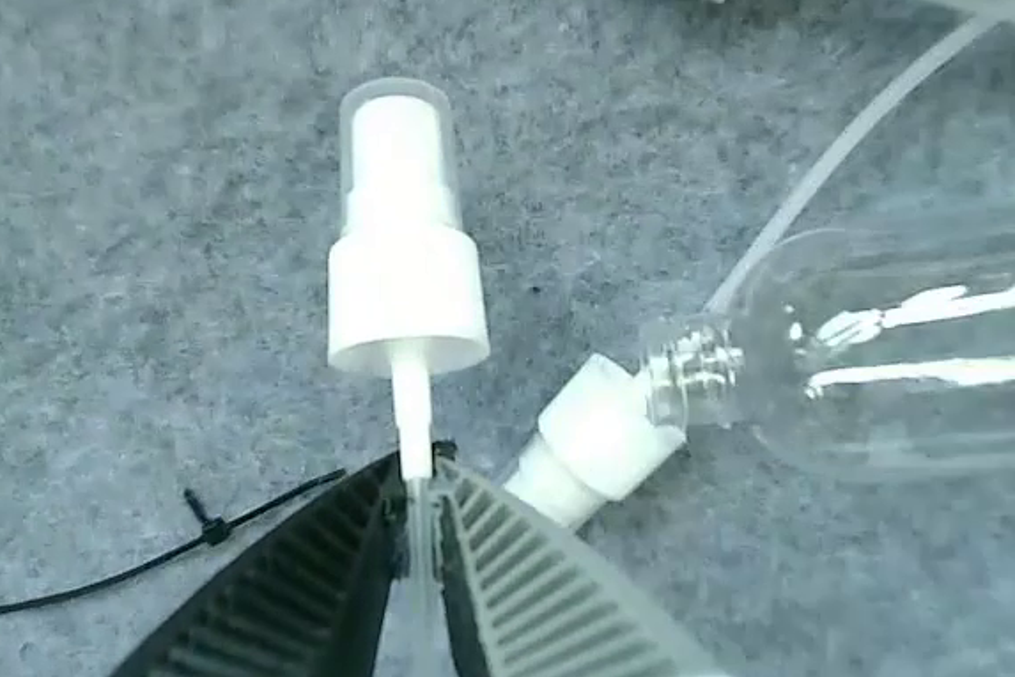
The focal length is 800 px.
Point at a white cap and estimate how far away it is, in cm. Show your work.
Location: (596, 447)
Edge pixels: (545, 407), (634, 486)
Size in pixels = sqrt((634 - 545)**2 + (486 - 407)**2) = 119 px
Actual size ~ 2.1 cm
Distance from the camera = focal length * actual size / size in pixels = 800 * 2.1 / 119 = 14.1 cm
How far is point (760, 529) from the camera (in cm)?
16.1
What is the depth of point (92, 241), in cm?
16.9
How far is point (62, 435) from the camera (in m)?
0.18
